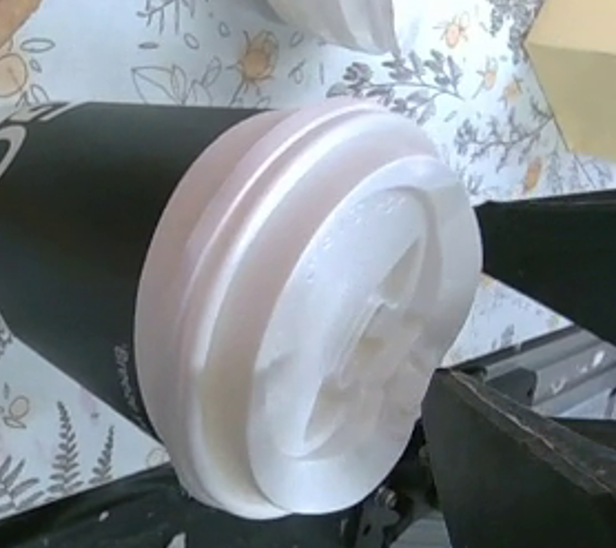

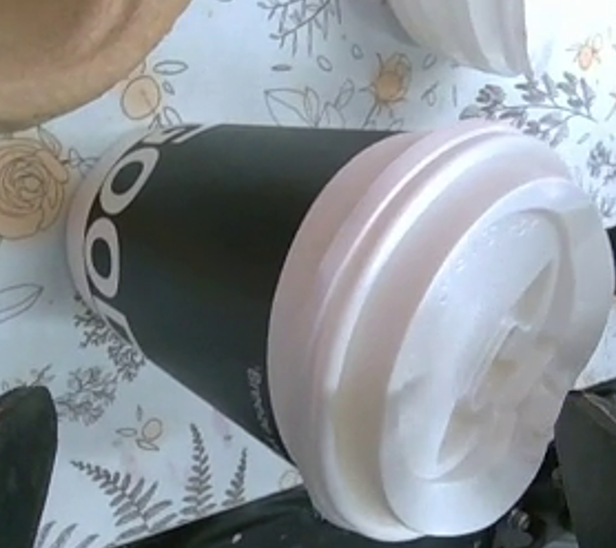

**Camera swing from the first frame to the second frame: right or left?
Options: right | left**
left

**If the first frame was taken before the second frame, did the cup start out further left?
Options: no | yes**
yes

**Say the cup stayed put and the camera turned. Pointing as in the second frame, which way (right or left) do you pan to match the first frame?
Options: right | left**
right

